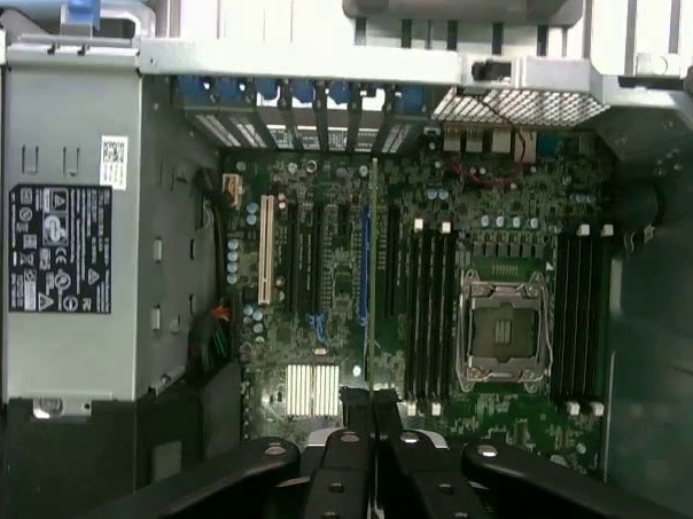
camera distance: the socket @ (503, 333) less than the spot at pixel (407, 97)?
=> no
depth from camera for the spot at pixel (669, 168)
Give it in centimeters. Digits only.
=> 31.3
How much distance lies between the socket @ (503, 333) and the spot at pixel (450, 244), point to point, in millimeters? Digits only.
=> 88
